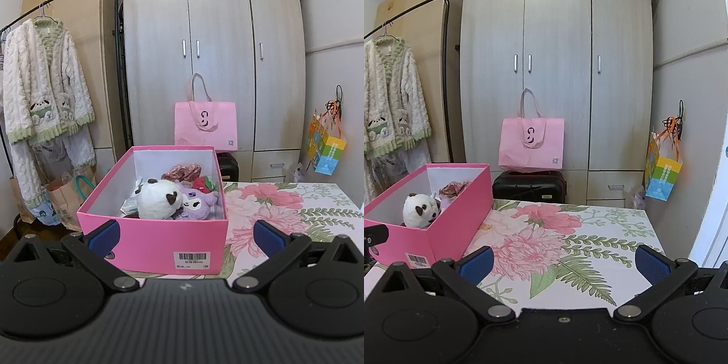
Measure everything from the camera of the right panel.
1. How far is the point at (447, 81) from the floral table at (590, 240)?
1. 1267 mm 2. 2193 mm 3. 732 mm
1
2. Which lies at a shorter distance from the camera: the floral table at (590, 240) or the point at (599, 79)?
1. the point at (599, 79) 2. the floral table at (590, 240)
2
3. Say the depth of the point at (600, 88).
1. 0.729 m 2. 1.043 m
2
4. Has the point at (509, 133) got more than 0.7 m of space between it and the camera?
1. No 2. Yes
2
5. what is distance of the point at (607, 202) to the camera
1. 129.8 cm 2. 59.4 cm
1
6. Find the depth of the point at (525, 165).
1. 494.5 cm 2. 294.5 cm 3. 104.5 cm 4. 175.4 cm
3
